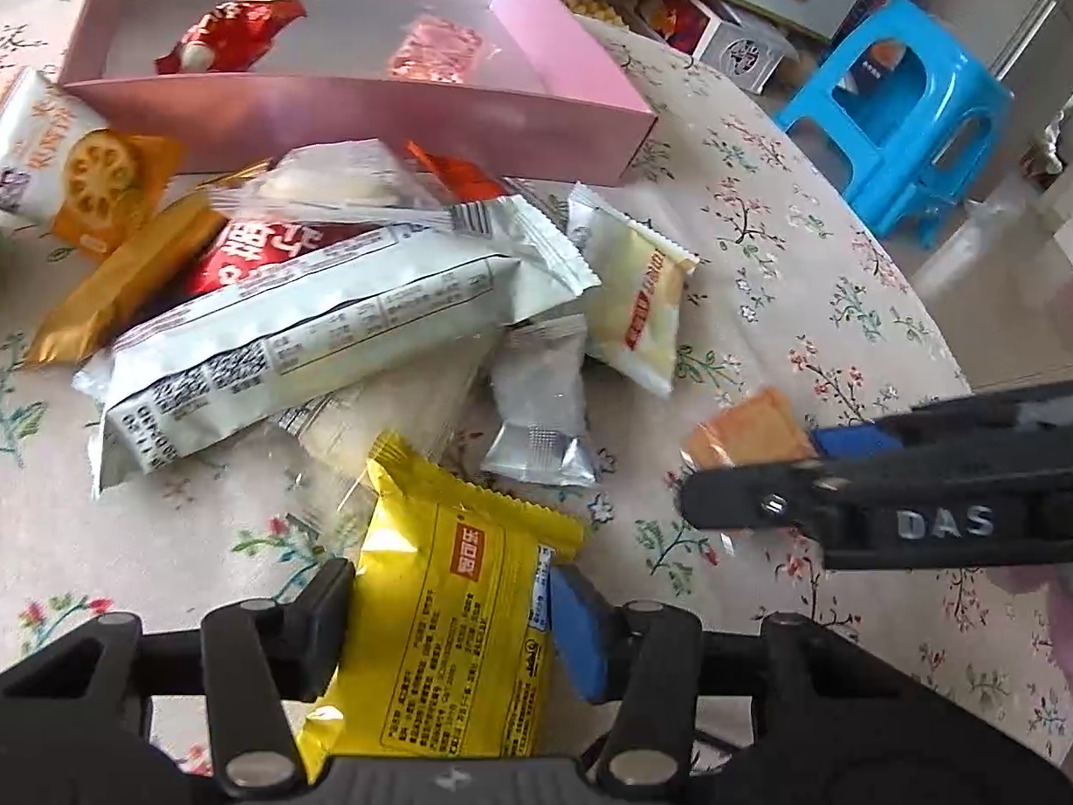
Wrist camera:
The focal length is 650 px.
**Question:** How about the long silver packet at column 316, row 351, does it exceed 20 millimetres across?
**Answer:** Yes.

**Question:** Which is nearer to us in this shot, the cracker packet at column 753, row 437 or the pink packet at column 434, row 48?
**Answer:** The cracker packet.

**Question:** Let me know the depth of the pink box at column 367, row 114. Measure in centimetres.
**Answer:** 22.2 centimetres.

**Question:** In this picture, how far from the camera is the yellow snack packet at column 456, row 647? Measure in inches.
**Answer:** 5.3 inches.

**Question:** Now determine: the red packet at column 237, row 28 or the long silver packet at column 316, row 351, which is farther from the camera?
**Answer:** The red packet.

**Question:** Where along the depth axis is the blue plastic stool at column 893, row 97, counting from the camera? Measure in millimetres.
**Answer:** 1132 millimetres.

